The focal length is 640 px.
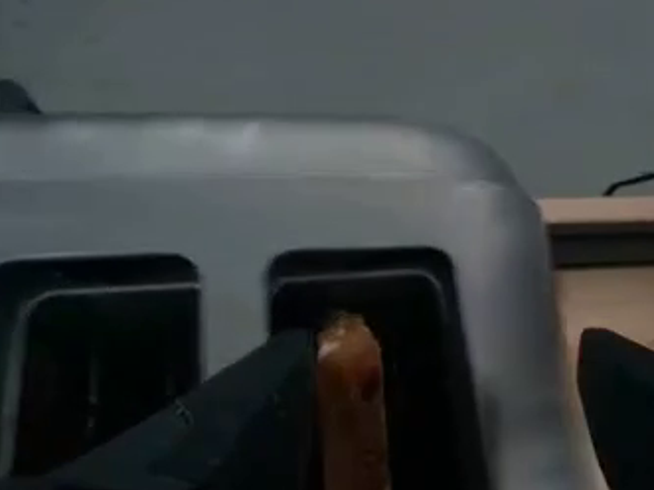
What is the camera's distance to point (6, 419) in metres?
0.106

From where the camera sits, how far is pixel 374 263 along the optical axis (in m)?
0.115

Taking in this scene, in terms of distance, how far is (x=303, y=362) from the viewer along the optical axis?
0.096 metres

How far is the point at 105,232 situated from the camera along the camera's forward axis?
112 millimetres

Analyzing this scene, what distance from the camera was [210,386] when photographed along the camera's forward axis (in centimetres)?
8.2

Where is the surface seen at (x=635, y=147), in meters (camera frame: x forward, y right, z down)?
(1.324, 0.670, -0.213)

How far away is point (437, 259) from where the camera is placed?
0.385ft

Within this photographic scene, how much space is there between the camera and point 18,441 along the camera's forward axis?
0.351ft

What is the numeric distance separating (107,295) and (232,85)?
47.14 inches

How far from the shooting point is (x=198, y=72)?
49.90 inches

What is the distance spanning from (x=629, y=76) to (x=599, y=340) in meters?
1.507

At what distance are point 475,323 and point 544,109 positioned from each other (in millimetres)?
1337

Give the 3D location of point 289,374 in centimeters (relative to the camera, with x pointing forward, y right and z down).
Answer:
(8.8, -0.5, 1.8)

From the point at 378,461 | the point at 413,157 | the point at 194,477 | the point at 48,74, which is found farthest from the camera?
the point at 48,74

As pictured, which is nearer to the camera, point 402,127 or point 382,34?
point 402,127

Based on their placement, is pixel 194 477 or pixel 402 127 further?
pixel 402 127

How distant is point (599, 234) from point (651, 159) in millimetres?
1167

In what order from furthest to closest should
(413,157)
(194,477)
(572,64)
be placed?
1. (572,64)
2. (413,157)
3. (194,477)

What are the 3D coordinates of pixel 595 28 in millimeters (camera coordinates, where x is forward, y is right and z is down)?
(1436, 629, -507)

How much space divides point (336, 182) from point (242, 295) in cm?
2.8

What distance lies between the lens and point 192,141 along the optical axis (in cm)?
12.1

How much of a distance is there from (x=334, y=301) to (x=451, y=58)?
4.372 ft

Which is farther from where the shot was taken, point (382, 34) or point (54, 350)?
point (382, 34)
